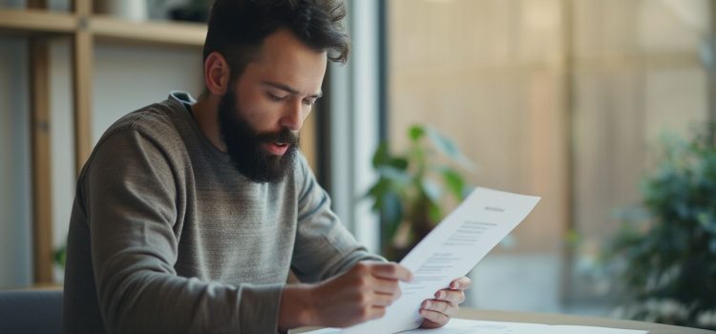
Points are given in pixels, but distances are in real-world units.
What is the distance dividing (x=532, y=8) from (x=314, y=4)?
192 cm

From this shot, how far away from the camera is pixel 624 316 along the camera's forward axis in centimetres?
300

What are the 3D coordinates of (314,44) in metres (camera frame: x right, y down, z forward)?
(-0.07, -0.19, 1.42)

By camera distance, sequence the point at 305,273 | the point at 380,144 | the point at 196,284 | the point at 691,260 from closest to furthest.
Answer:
the point at 196,284
the point at 305,273
the point at 691,260
the point at 380,144

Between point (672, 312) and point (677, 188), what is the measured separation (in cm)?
39

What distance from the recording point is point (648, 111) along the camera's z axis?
9.93ft

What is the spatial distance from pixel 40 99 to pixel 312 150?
1002 mm

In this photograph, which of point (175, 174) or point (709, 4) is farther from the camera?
point (709, 4)

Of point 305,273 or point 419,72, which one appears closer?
point 305,273

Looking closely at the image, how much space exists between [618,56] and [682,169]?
1.57 ft

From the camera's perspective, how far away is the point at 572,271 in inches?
129

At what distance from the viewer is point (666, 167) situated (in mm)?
2891

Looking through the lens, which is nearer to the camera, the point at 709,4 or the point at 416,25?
the point at 709,4

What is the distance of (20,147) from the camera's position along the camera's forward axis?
2.90 meters

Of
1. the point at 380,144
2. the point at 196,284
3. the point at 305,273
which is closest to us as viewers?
the point at 196,284

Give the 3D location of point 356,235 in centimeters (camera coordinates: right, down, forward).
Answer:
(-1, 27, 367)

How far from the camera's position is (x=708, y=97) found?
2857 mm

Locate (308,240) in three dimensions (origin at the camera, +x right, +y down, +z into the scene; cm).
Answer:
(-9, 14, 172)

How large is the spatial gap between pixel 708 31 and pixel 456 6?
2.93 feet

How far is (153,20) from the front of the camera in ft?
10.3

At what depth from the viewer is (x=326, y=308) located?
1.12m

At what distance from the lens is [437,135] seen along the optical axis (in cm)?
319

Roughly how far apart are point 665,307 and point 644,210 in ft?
1.05
